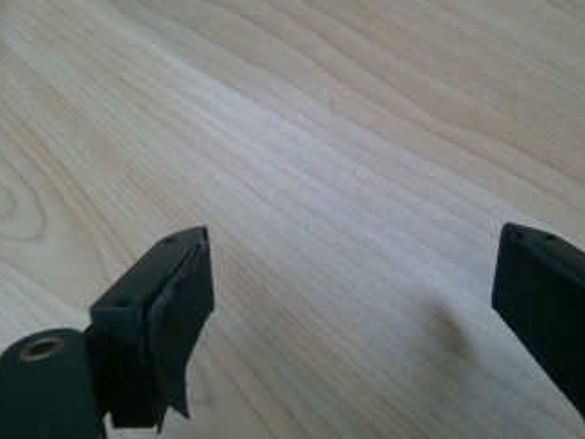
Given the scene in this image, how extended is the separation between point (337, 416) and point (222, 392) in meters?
0.032

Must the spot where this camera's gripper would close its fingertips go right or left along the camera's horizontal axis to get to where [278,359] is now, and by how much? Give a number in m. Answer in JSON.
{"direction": "left", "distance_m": 0.020}

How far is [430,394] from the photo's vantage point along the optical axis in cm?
10.7

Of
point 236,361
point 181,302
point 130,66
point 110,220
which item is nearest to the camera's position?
point 181,302

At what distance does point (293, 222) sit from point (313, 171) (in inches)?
0.82

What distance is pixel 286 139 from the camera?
0.145 m

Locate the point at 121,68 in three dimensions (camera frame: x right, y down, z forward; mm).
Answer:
(-68, -60, 163)

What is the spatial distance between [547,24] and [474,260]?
120 mm

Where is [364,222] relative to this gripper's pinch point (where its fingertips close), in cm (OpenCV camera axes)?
(0.7, -0.6, 1.8)

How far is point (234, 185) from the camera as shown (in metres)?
0.137

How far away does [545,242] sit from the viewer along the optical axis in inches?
3.12

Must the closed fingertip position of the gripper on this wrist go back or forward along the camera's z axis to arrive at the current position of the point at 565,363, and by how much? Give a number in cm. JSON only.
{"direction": "back", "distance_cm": 4.2}

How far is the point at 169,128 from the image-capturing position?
0.488 ft

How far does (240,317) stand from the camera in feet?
0.389

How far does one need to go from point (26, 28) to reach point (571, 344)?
221 millimetres

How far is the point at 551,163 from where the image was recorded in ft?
0.447

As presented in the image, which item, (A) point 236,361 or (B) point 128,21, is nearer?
(A) point 236,361

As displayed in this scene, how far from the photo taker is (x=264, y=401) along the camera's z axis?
10.9 cm

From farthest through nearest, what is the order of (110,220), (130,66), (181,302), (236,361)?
(130,66) > (110,220) > (236,361) > (181,302)

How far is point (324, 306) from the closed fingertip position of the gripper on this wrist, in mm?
22

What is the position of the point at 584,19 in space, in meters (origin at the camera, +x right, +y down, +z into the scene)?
(0.129, -0.089, 0.166)

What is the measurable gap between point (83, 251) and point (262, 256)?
0.056 meters

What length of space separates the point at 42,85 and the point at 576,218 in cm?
20.2

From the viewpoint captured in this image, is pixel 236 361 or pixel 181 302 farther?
pixel 236 361

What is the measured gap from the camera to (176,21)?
0.174 metres

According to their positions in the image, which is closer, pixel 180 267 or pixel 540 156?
pixel 180 267

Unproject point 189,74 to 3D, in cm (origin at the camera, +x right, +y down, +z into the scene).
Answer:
(-4.1, -5.8, 16.0)
